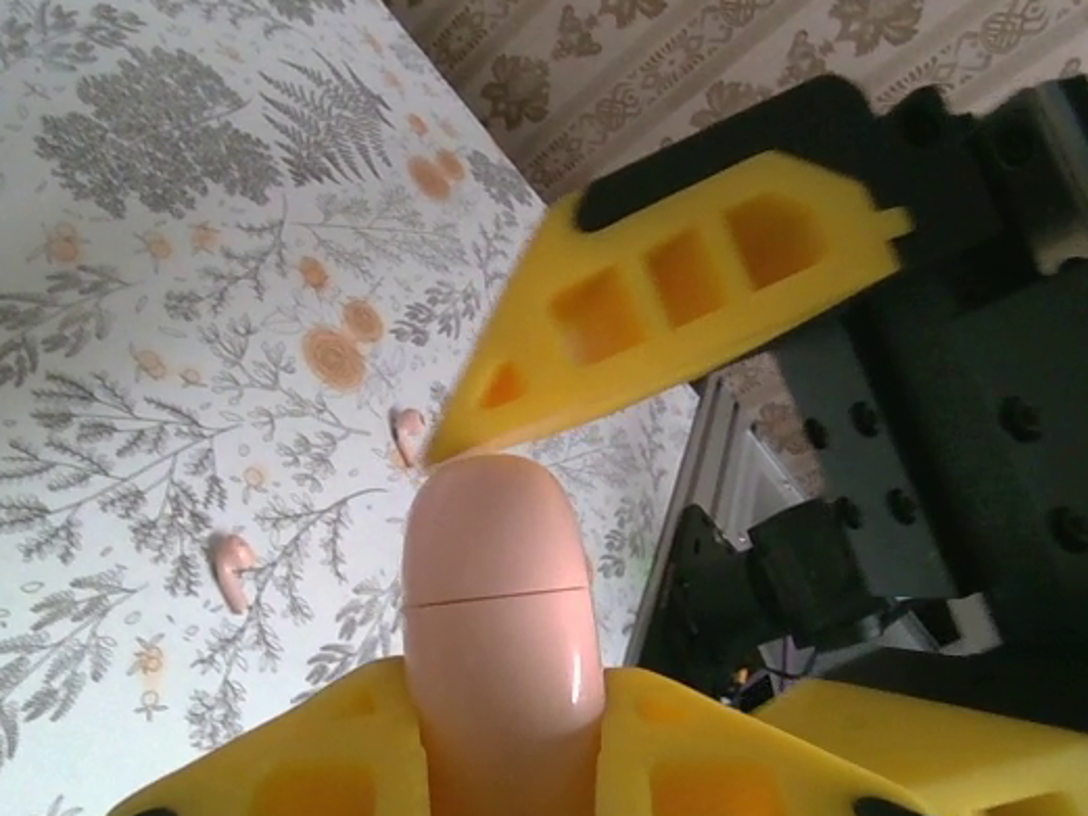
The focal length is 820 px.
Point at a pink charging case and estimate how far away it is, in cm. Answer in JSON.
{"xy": [493, 591], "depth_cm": 7.8}
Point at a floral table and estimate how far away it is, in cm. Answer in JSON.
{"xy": [9, 328], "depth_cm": 32.1}
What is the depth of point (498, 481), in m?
0.089
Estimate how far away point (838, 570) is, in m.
0.473
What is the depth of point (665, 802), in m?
0.069
